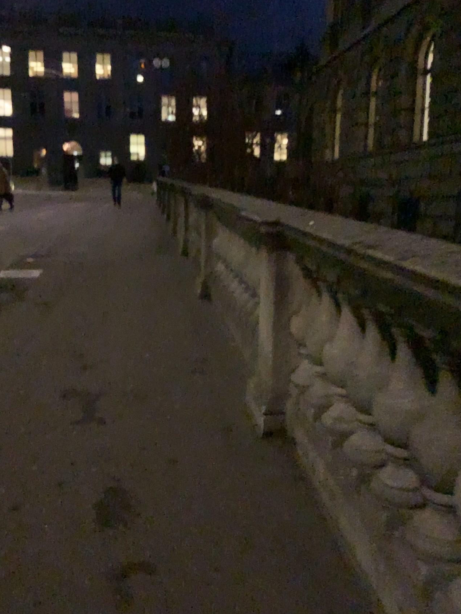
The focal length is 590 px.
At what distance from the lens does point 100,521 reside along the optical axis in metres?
2.17

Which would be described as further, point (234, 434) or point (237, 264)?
point (237, 264)

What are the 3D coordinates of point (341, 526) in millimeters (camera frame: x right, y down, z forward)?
(377, 750, 2026)

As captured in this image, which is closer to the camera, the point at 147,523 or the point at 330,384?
the point at 147,523

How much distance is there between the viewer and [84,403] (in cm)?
323

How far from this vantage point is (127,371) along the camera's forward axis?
374 cm

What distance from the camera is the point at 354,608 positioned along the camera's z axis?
1.74 m

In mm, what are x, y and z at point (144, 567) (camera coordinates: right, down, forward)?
(-280, 848, 1922)

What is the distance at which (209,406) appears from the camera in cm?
321

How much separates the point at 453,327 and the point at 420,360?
1.07ft

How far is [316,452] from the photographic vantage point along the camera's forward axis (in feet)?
7.81

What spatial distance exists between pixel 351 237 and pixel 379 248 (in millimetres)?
247

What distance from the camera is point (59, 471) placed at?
8.25ft

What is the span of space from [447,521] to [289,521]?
73 centimetres

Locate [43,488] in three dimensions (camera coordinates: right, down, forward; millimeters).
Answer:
(-762, 739, 2391)

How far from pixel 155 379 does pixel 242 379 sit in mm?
538

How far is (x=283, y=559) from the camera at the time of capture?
196 centimetres

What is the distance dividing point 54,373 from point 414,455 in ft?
8.73

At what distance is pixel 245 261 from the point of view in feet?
15.4

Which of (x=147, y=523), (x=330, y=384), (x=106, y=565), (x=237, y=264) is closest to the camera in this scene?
(x=106, y=565)

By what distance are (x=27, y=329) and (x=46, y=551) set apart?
2859 millimetres

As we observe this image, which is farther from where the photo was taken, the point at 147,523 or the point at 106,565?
the point at 147,523

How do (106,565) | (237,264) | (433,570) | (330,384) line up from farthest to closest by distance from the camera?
(237,264) → (330,384) → (106,565) → (433,570)
